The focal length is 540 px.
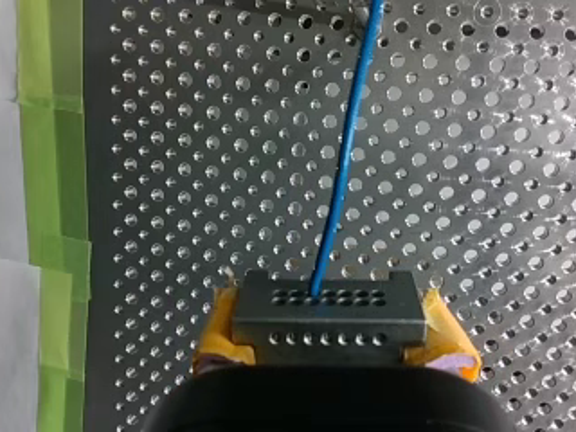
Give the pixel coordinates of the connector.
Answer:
(330,306)

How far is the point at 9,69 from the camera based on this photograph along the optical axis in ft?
1.31

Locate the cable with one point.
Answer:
[346,153]

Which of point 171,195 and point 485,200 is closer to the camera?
point 485,200

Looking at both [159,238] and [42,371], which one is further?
[42,371]

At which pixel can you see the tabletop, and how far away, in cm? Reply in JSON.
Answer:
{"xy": [531, 180], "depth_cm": 33.3}

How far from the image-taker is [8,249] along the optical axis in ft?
1.41

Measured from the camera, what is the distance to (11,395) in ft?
1.50

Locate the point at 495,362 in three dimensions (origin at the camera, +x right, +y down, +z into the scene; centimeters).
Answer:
(14.1, 10.0, 35.9)

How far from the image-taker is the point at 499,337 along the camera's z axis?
1.165 feet

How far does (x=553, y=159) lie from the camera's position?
32.8 centimetres

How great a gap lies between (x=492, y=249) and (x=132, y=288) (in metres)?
0.26

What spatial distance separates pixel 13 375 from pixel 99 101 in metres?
0.24

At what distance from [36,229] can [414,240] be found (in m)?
0.28

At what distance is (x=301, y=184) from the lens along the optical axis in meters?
0.37

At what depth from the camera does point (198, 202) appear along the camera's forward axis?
386 mm

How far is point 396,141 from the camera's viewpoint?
348 millimetres

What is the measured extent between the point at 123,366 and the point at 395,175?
0.25m

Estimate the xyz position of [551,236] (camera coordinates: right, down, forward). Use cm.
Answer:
(16.8, 1.3, 33.6)

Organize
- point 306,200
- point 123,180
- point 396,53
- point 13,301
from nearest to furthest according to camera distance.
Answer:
1. point 396,53
2. point 306,200
3. point 123,180
4. point 13,301
